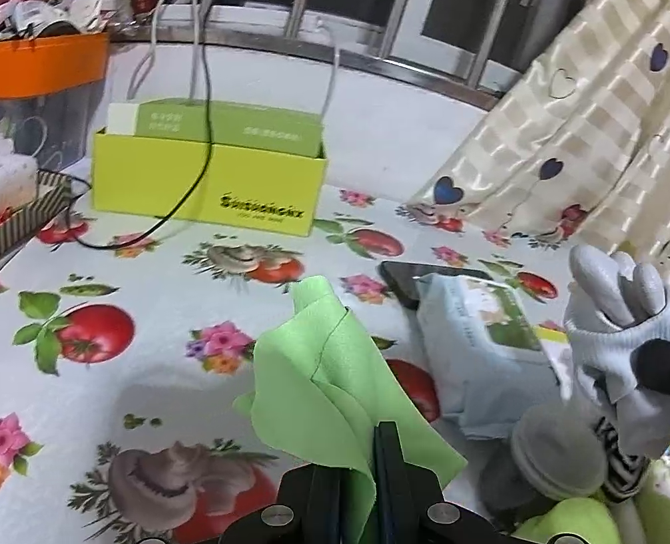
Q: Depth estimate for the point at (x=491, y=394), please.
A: 24.7cm.
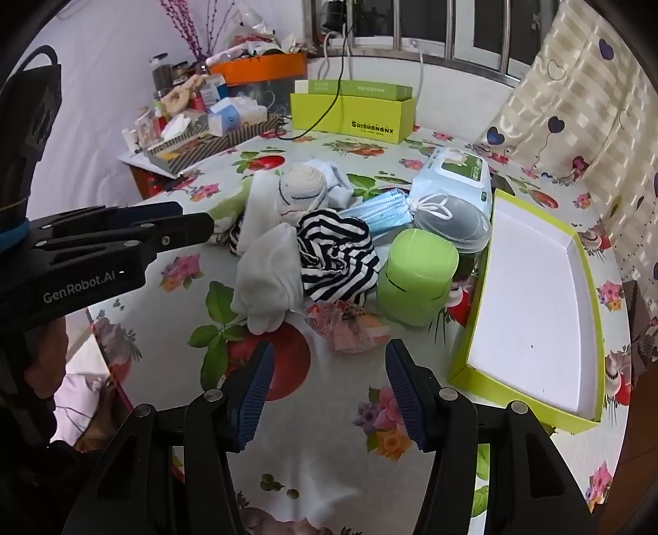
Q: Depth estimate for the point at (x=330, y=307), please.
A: 17.0cm.
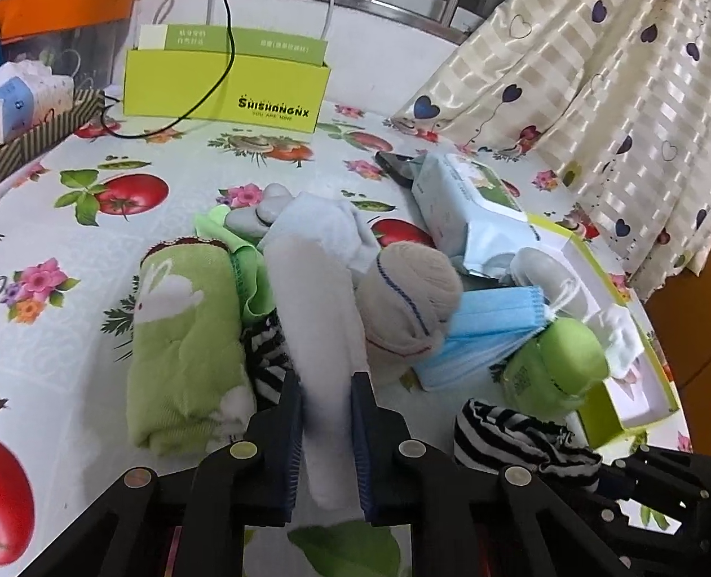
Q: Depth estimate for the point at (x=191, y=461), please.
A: 12.5cm.
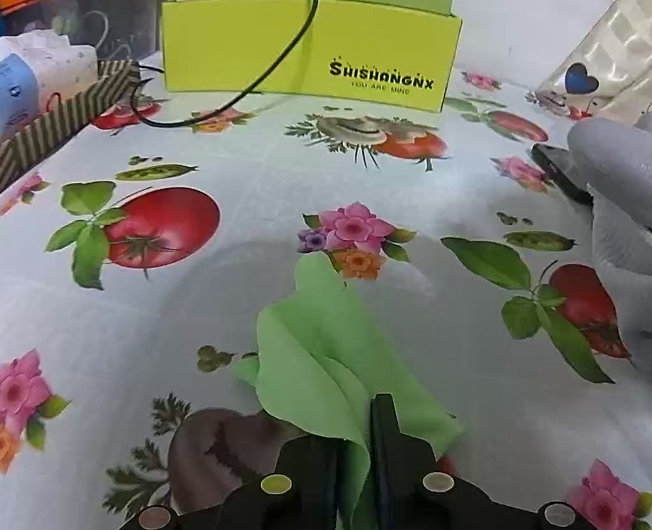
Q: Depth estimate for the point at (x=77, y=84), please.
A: 31.5cm.
